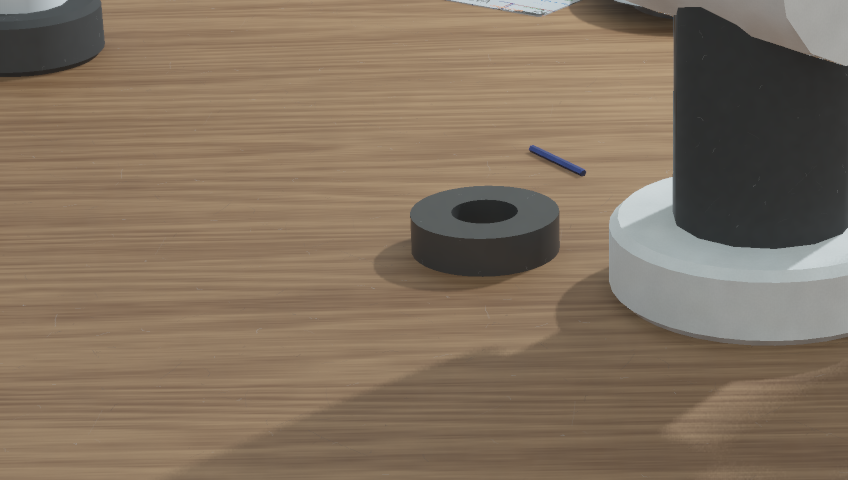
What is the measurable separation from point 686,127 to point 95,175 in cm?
36.3

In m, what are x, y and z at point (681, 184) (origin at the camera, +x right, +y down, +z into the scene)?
(0.114, -0.025, 1.008)

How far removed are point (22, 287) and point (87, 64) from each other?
35.8 cm

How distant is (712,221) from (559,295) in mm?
84

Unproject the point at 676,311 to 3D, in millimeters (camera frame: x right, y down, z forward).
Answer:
(109, 31, 986)

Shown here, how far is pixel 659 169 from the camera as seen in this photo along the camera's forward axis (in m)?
1.190

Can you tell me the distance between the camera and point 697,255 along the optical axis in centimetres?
98.5

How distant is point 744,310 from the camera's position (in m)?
0.970

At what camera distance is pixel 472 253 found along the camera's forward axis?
105.8 centimetres

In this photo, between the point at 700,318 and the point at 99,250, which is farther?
the point at 99,250

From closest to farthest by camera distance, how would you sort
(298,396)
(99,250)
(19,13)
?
(298,396)
(99,250)
(19,13)

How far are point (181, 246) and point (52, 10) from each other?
332mm

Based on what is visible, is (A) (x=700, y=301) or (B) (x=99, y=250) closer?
(A) (x=700, y=301)

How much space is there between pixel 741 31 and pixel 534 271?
17.1 cm

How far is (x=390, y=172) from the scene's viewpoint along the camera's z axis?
120.0 cm

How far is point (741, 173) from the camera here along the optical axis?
979 mm

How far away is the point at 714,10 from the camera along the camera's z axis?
0.958 meters

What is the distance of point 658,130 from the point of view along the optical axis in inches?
49.16

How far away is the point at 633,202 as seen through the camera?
1.047 meters

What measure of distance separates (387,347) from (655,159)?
0.270m

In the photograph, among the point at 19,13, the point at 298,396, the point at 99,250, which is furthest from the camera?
the point at 19,13

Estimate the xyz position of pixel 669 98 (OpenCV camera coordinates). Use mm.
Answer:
(140, -81, 1300)

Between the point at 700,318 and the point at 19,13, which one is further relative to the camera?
the point at 19,13
